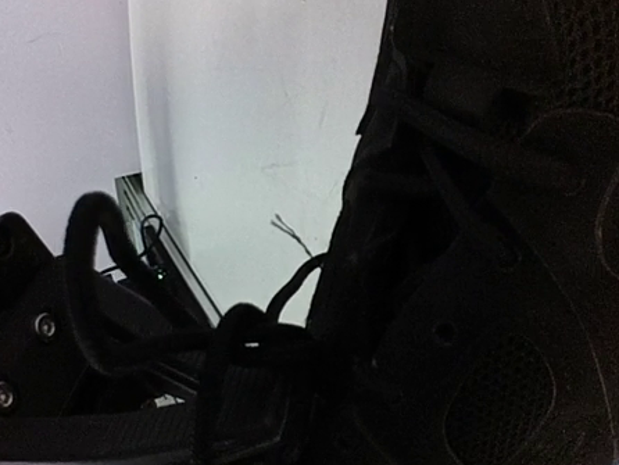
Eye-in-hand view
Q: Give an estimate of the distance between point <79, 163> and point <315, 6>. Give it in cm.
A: 48.7 cm.
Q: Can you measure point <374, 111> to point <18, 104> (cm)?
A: 55.9 cm.
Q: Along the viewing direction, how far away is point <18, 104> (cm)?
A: 49.2 cm.
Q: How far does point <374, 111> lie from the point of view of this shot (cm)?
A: 8.8 cm.
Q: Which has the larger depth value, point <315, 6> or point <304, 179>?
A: Point <304, 179>.
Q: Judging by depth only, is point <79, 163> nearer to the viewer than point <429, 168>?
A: Nope.
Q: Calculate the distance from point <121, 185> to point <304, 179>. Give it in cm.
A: 46.4 cm.
